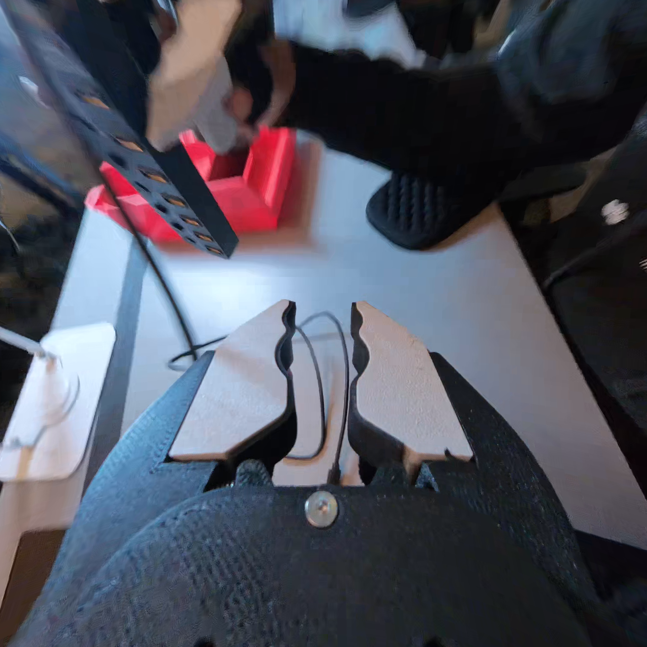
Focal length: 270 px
<question>Determine whether point (x=52, y=95) is located at a distance greater than 80 millimetres from the camera.</question>
<answer>Yep.</answer>
<question>What's the depth of point (x=147, y=80) in this frame?</question>
<answer>~128 millimetres.</answer>
<question>How distant is point (x=147, y=80) from point (x=565, y=284)?</question>
<answer>~381 millimetres.</answer>
<question>Which one is more in the foreground, point (x=374, y=317) or point (x=488, y=423)?</question>
<answer>Point (x=488, y=423).</answer>
<question>Point (x=69, y=69) or point (x=565, y=284), farther from camera?</question>
<answer>Point (x=565, y=284).</answer>
<question>Is point (x=43, y=260) at less than 1100 millimetres from the camera?</question>
<answer>Nope.</answer>
